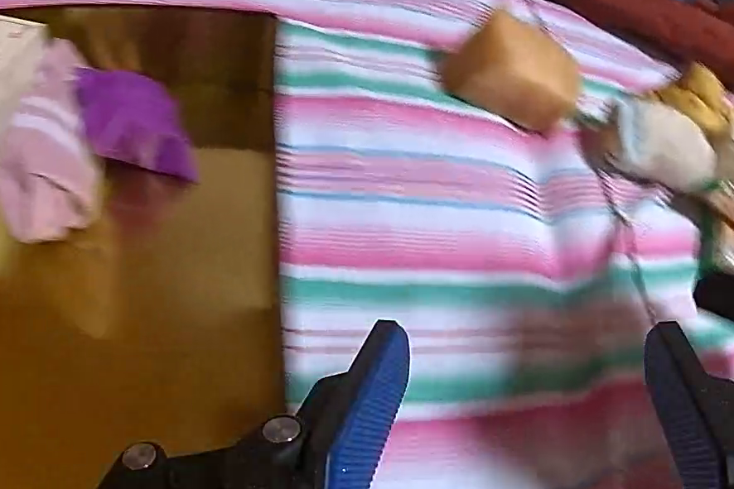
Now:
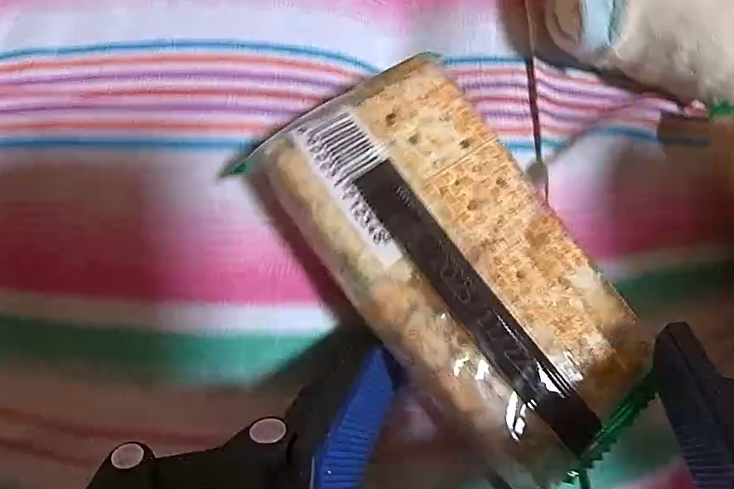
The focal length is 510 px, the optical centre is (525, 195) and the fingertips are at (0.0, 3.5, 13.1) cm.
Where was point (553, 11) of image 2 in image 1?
[606, 148]
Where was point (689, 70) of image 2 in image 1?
[677, 176]
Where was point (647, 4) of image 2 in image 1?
[654, 146]
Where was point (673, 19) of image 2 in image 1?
[667, 152]
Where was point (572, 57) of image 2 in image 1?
[619, 170]
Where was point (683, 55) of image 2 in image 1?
[673, 170]
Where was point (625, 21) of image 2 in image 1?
[644, 154]
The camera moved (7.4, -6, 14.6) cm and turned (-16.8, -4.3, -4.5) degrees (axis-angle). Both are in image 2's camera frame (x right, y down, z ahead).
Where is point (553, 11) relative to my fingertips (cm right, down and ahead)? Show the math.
Match in image 1: (606, 148)
Lens distortion: small
Corrected for the turn = (606, 148) rotated by (16.8, 4.3, 4.5) degrees = (664, -5)
Disparity in x = 664 - 553 = 111 px
Pixels from centre = 664 - 525 = 139 px
Depth = (focal length × move right - pixels from centre × move ahead) / disparity = (510 × 7.4 - 139 × 14.6) / 111 = (3774 - 2029.4) / 111 = 1744.6 / 111 = 15.7 cm
Right of the camera ≈ 0.9 cm
Down from the camera ≈ -6.0 cm
Offset = (right, down, depth) - fingertips = (0.9, -6.0, 15.7) - (0.0, 3.5, 13.1) = (0.9, -9.5, 2.6) cm
Between the fingers? no
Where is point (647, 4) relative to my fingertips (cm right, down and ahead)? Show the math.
Match in image 1: (654, 146)
Lens distortion: noticeable, but triangulation still works here
Corrected for the turn = (654, 146) rotated by (16.8, 4.3, 4.5) degrees = (717, -4)
Disparity in x = 717 - 647 = 70 px
Pixels from centre = 717 - 525 = 192 px
Depth = (focal length × move right - pixels from centre × move ahead) / disparity = (510 × 7.4 - 192 × 14.6) / 70 = (3774 - 2803.2) / 70 = 970.8 / 70 = 13.9 cm
Right of the camera ≈ 3.6 cm
Down from the camera ≈ -5.6 cm
Offset = (right, down, depth) - fingertips = (3.6, -5.6, 13.9) - (0.0, 3.5, 13.1) = (3.6, -9.1, 0.8) cm
Between the fingers? no
